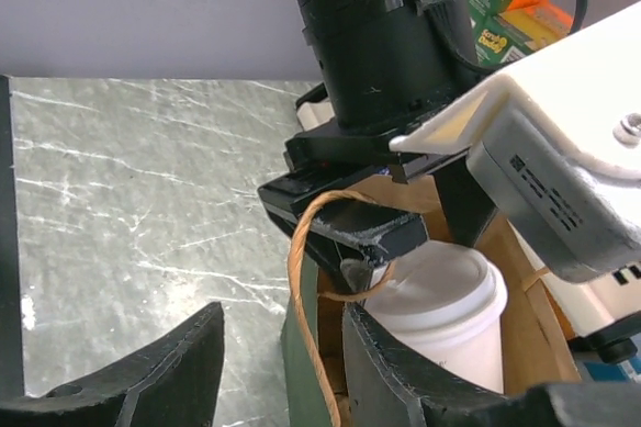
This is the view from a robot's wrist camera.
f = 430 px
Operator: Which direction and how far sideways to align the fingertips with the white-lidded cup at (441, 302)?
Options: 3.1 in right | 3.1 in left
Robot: 3.1 in right
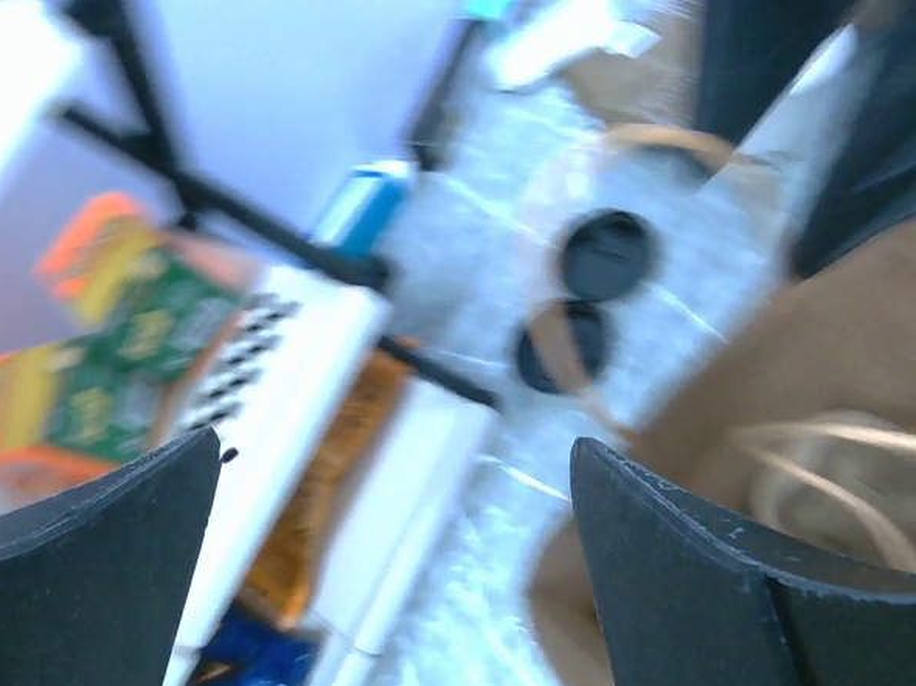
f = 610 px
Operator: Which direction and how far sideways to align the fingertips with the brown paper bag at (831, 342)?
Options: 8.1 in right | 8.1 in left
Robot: 8.1 in right
